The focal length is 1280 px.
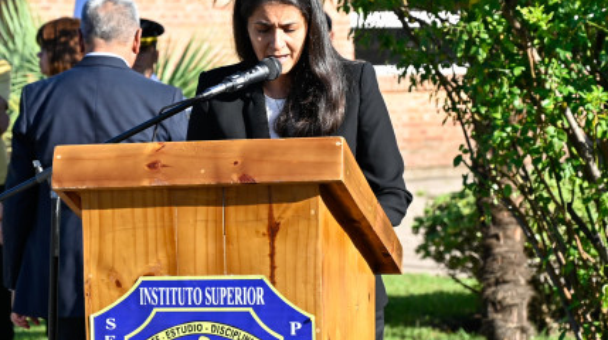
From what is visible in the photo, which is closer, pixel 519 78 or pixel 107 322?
pixel 107 322

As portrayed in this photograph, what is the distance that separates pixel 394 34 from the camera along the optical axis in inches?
217

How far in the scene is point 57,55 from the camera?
6.17 m

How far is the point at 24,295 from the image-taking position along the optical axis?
183 inches

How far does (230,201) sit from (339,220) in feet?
0.84

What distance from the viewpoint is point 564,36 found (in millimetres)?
4597

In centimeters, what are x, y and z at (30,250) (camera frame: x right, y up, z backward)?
(-99, -29, -465)

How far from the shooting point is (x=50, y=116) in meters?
4.58

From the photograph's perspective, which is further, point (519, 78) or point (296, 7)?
point (519, 78)

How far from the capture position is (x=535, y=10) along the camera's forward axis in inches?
179

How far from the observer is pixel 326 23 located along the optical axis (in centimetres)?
342

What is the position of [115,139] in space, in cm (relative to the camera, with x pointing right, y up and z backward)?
(-48, 8, -323)

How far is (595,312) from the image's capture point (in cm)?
486

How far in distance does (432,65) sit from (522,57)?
59 cm

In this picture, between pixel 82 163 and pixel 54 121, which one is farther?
pixel 54 121

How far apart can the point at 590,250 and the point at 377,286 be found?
1.60 m

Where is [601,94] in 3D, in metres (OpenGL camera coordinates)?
(1.03, 0.26, -4.45)

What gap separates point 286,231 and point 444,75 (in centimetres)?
289

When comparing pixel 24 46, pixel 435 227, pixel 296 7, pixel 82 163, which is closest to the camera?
pixel 82 163

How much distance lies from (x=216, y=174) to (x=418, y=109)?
16292 mm

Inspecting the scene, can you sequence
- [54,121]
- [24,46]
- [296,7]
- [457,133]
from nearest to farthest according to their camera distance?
1. [296,7]
2. [54,121]
3. [24,46]
4. [457,133]

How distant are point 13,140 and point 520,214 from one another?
1960 millimetres

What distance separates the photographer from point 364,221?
2704mm
